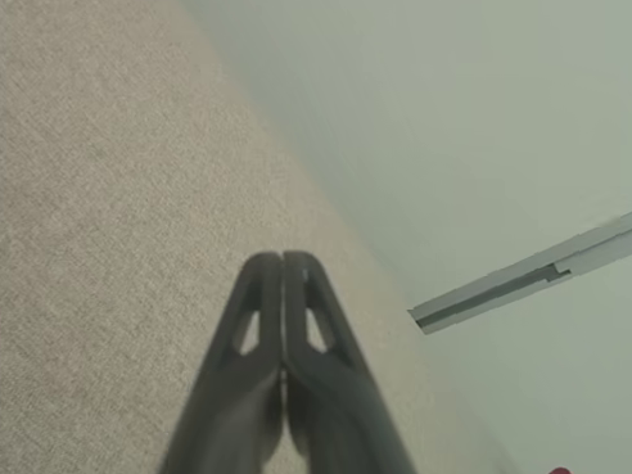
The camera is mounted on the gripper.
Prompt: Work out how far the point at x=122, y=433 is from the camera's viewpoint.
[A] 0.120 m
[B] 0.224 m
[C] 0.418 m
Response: B

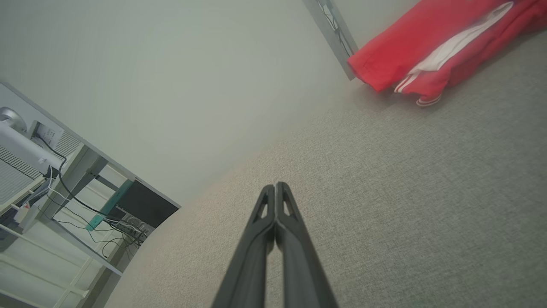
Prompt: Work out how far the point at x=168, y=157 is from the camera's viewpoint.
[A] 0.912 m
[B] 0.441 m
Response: A

